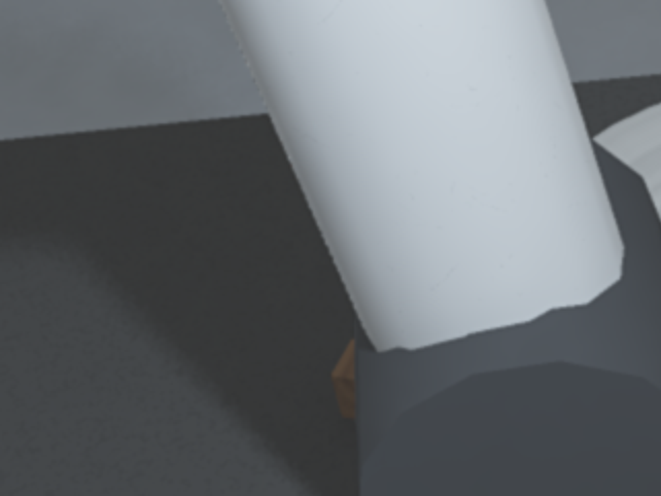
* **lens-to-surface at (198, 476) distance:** 762mm
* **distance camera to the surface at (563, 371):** 477mm
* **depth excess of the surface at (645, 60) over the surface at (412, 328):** 1911mm
